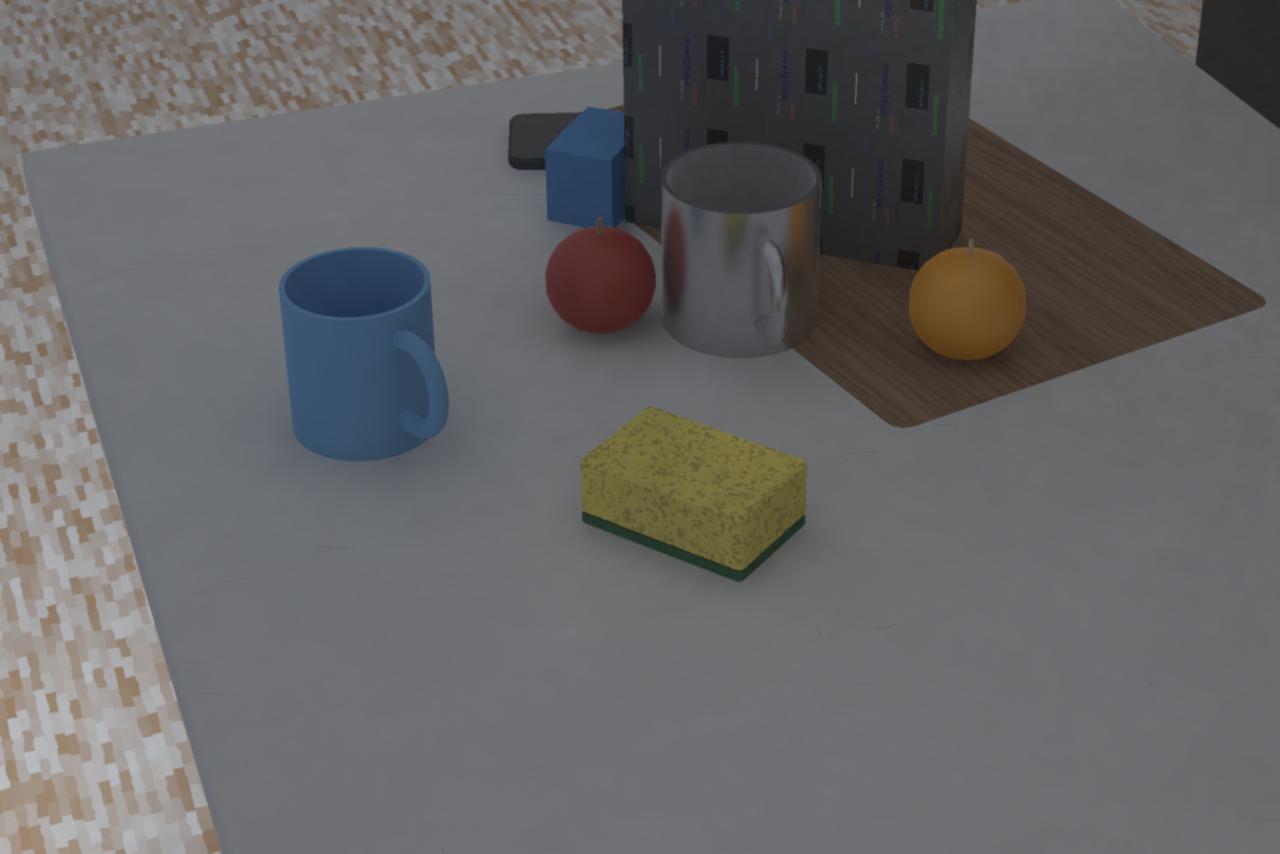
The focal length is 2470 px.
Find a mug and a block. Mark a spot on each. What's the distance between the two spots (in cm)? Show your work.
Mug: at (740, 255), depth ≈ 135.0 cm
Block: at (587, 171), depth ≈ 149.7 cm
Offset in the image plane ≈ 10.6 cm
Depth offset = 149.7 - 135.0 = 14.7 cm
Total distance = sqrt(offset in the image plane^2 + depth offset^2) = sqrt(10.6^2 + 14.7^2) = 18.1 cm
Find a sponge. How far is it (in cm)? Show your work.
Position in the image: (694, 492)
Opposite edges: (586, 455), (797, 530)
Size in the image = sqrt((797 - 586)^2 + (530 - 455)^2) = 224 px
Physical size ≈ 11.2 cm
Distance from the camera = focal length * physical size / size in the image = 2470 * 11.2 / 224 = 123.5 cm
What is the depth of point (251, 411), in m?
1.343
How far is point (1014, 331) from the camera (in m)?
1.360
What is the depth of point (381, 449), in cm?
129.8
